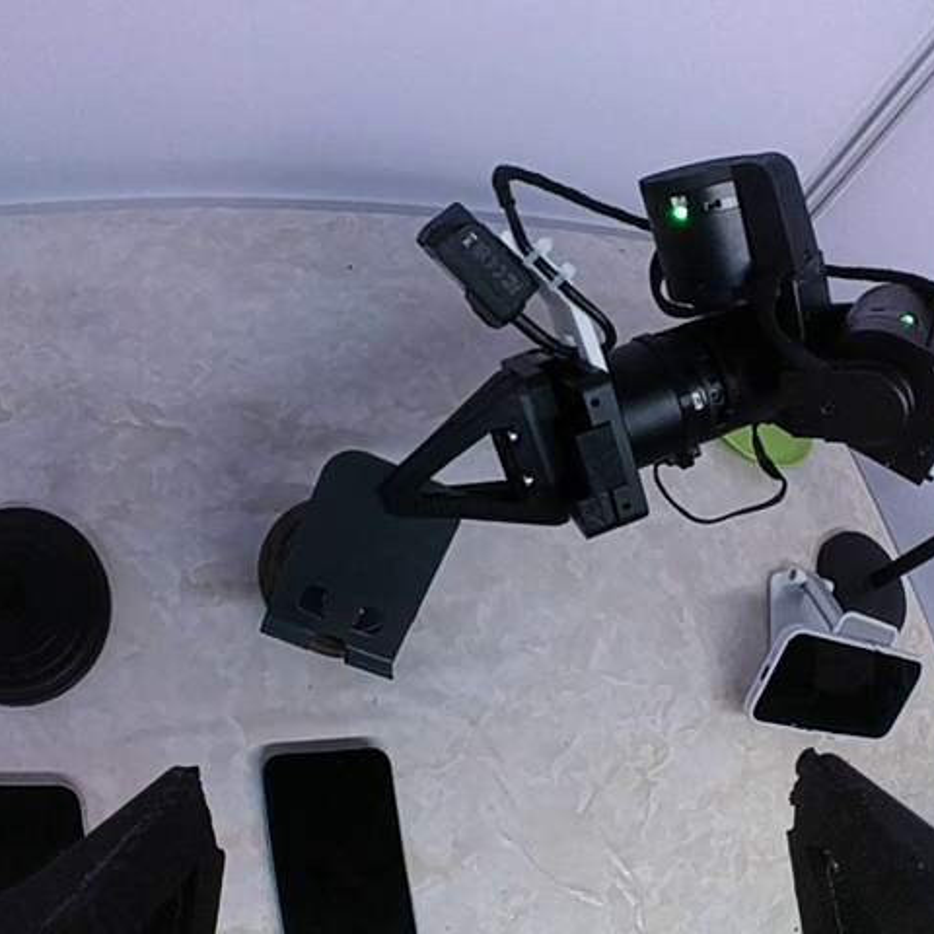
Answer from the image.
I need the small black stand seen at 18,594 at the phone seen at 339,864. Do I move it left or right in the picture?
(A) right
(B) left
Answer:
A
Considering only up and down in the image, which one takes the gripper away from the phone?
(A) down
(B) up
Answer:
B
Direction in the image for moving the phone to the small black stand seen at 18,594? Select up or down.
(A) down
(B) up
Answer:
B
